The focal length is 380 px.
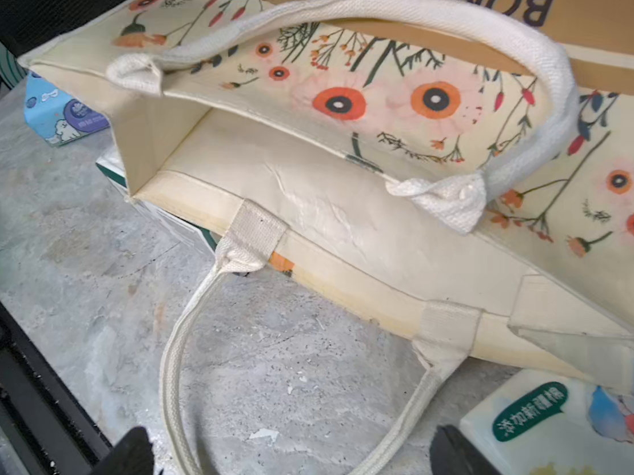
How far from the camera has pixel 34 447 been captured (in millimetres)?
316

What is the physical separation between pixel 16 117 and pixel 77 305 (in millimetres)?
336

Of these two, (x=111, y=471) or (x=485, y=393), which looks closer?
(x=111, y=471)

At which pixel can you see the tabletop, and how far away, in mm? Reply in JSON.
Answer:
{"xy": [111, 245], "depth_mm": 393}

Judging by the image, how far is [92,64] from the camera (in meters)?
0.219

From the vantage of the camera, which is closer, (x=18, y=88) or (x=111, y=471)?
(x=111, y=471)

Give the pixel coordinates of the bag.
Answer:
(378, 221)

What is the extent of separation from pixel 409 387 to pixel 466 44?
0.717ft

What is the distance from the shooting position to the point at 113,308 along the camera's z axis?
360 millimetres

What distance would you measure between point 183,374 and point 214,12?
0.872 feet

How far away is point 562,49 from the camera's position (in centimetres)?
20.6

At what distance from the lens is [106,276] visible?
37.8 cm

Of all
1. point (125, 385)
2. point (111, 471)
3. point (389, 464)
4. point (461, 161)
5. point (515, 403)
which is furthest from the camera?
point (125, 385)

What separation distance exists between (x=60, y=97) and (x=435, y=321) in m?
0.465

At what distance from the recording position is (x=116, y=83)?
215 mm

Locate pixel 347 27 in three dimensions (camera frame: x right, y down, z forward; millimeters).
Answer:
(18, -126, 246)

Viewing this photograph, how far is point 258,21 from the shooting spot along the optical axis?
24.3 centimetres

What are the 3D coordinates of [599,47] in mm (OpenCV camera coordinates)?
(152, -97, 221)

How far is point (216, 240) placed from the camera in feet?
1.018
